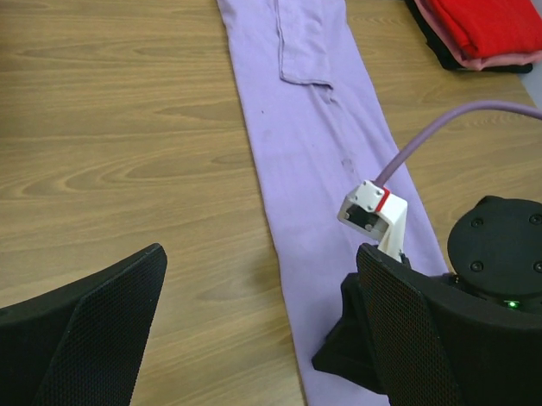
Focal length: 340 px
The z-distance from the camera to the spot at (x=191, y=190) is 0.38 metres.
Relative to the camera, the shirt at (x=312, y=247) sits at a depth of 0.39 metres.
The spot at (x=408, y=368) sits 0.09 metres from the camera.
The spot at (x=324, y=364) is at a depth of 0.31 metres.
